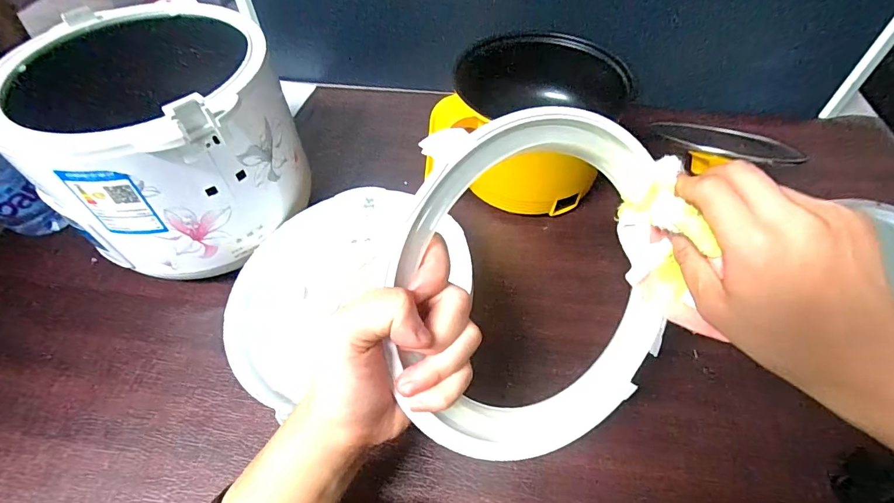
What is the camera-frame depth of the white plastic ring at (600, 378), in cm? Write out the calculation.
Opposite edges: (529, 108), (529, 459)
Real size across the view ≈ 20.4 cm
Size in the image = 459 - 108 = 351 px
Focal length ≈ 430 px
Distance = focal length × real size / size in the image = 430 × 20.4 / 351 = 25.0 cm
